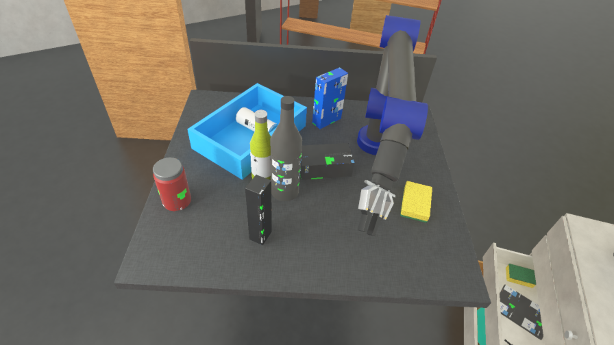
Tell me if the spot at pixel (x=281, y=123) is beyond 40 cm from the camera.
=> Yes
Quick one: depth of the bottle at (x=260, y=146) (cm)?
=> Estimated at 95.9 cm.
When you look at this picture and think about how far things are from the camera, which would you say is nearer, the box at (x=259, y=209) or the spot at pixel (x=271, y=122)?
=> the box at (x=259, y=209)
Tell me whether the spot at pixel (x=299, y=195) is closer to the camera than the jar at (x=172, y=183).
=> No
Judging from the image, how far is the box at (x=259, y=209) from the bottle at (x=260, y=146) (cm)?
=> Around 18.6 cm.
Does the spot at pixel (x=215, y=94) fall at a range of less than 200 cm from the camera?
=> Yes
What's the spatial distance between the spot at pixel (x=309, y=88) and the jar at (x=172, y=183) (cm)?
=> That's roughly 72.3 cm.
What depth does the camera see the spot at pixel (x=338, y=107) at (cm)?
=> The depth is 124.3 cm.
